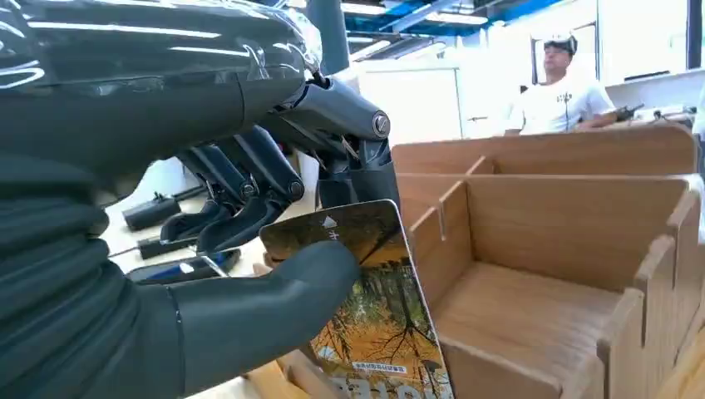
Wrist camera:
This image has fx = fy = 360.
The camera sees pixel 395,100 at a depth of 0.53 meters.
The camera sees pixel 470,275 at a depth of 0.21 meters.
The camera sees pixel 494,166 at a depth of 0.22 meters.
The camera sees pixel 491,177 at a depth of 0.20 meters.
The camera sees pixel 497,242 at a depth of 0.21 meters.
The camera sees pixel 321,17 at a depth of 0.64 meters.
